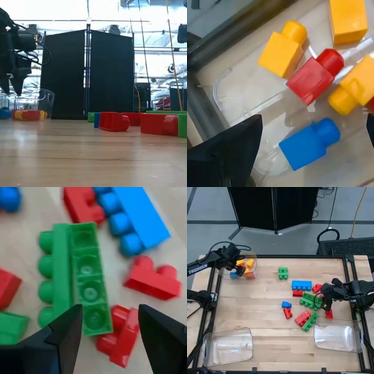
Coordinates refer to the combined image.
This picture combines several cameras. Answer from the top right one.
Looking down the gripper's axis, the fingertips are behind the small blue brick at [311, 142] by 47 millimeters.
